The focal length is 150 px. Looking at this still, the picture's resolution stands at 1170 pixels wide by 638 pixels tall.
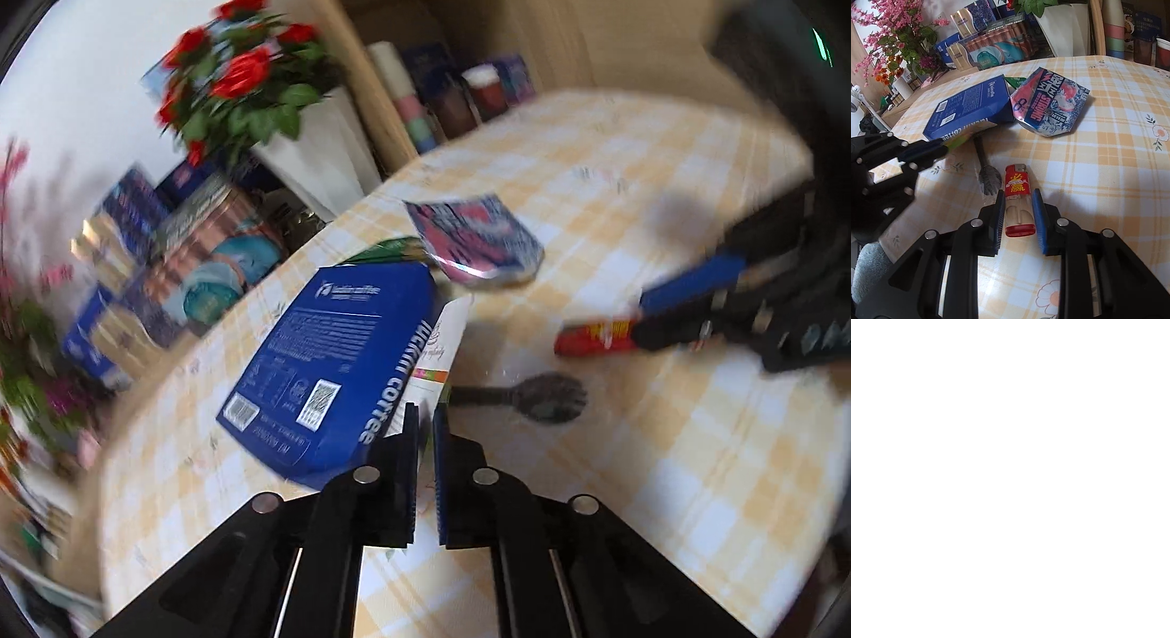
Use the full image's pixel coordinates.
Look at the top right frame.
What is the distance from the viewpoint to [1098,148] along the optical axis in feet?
0.50

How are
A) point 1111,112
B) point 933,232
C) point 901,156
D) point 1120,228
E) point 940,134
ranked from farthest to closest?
point 940,134, point 1111,112, point 901,156, point 1120,228, point 933,232

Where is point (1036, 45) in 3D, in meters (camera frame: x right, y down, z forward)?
(0.090, -0.426, 0.443)

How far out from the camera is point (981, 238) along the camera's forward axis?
72 mm

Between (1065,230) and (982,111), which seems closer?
(1065,230)

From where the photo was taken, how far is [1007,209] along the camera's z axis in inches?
4.93

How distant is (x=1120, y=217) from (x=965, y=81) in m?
0.53

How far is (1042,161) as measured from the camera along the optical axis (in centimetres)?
16.9

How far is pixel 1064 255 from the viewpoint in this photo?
0.187 feet

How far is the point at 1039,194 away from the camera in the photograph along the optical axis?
0.11 metres

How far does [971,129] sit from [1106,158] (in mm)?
167

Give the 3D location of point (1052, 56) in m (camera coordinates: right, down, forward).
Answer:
(0.135, -0.343, 0.405)

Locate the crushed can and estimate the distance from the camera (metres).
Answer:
(1047, 107), 0.182 metres

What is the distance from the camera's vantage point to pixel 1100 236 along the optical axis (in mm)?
62

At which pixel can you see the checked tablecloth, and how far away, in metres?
(1128, 159), 0.131 metres

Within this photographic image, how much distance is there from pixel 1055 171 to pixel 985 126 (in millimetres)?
112

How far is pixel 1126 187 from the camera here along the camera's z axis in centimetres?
11.7

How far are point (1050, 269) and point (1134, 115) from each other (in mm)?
221

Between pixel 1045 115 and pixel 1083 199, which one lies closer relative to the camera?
pixel 1083 199
